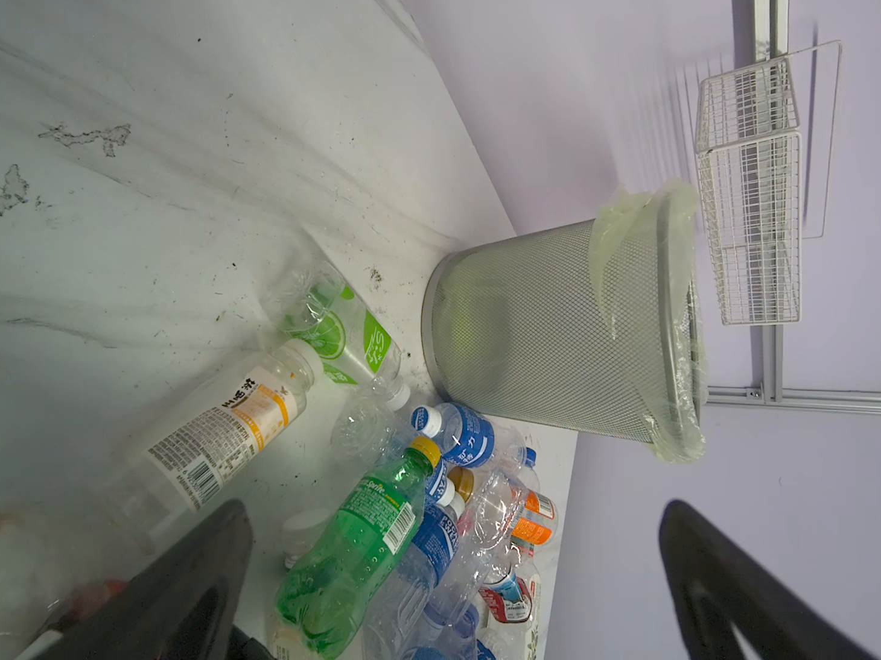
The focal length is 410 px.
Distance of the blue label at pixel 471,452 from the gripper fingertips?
41.1 cm
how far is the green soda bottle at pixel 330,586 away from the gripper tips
24.9 cm
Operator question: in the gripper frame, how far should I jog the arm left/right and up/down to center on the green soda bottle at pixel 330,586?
Left 8.6 cm and down 20.8 cm
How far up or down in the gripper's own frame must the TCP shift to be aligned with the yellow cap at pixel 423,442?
Down 19.8 cm
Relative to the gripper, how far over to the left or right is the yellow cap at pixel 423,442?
Left 3.0 cm
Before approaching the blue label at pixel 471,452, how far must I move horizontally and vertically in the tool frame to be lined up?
Right 1.9 cm and down 29.0 cm
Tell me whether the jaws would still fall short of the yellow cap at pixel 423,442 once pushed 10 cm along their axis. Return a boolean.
True
